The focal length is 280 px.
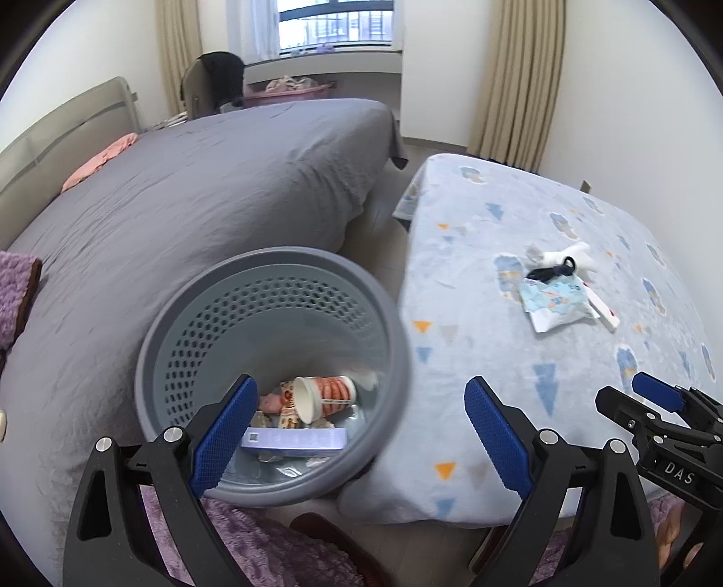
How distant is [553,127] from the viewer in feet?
3.981

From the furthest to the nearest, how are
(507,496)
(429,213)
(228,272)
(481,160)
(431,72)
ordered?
(431,72) > (481,160) > (429,213) > (228,272) > (507,496)

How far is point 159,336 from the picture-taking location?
240 millimetres

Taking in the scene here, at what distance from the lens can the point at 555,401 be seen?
0.660 ft

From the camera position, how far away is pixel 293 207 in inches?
19.20

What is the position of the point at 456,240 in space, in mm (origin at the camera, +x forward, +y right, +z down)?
(346, 124, -82)

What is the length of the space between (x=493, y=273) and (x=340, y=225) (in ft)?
1.575

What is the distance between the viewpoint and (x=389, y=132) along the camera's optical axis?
0.987 metres

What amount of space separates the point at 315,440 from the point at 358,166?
722mm

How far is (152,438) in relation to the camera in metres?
0.159

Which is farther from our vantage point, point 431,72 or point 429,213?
point 431,72

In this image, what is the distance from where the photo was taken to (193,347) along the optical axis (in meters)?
0.292

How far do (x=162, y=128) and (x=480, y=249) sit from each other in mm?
2323

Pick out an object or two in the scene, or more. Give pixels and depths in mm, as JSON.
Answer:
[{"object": "grey perforated trash basket", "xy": [270, 280], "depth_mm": 330}, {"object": "grey-covered bed", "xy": [203, 190], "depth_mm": 411}, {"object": "purple box", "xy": [296, 439], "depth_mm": 333}, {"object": "paper cup", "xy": [323, 398], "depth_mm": 382}]

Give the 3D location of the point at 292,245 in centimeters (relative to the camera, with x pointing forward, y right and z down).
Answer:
(50.6, -13.2, -10.8)

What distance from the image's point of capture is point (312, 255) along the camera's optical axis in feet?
0.973

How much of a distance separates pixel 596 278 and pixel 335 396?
0.442 meters

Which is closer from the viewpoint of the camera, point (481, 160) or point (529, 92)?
point (481, 160)
